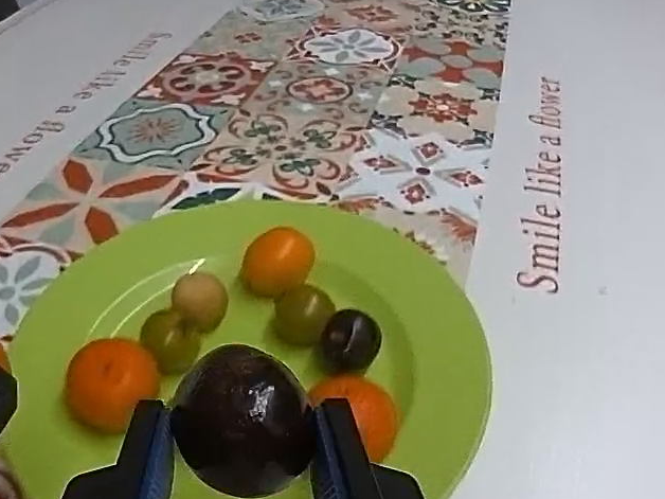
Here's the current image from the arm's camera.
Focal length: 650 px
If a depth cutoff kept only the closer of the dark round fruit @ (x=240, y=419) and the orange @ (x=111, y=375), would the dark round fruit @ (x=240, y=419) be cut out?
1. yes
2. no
2.
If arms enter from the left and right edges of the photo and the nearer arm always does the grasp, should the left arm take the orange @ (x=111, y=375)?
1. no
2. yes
2.
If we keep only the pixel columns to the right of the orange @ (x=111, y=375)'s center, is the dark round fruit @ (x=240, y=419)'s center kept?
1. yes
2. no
1.
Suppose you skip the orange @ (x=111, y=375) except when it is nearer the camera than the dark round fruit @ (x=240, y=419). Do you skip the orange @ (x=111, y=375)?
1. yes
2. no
1.
